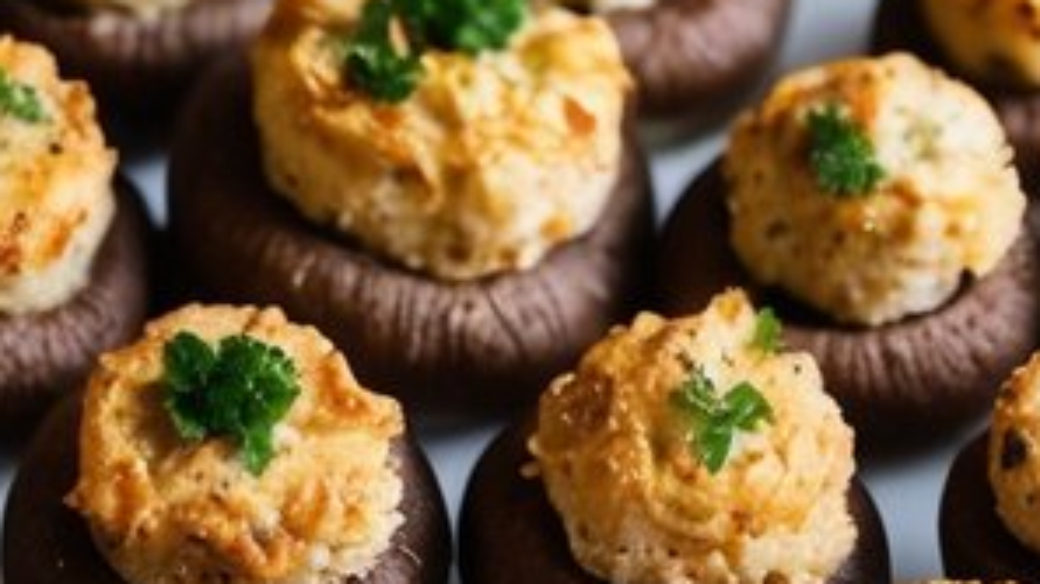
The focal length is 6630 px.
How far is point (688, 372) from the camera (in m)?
0.972
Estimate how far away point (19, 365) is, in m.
1.008
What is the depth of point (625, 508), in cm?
96.5
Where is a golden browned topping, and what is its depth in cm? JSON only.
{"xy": [435, 120], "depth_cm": 101.1}
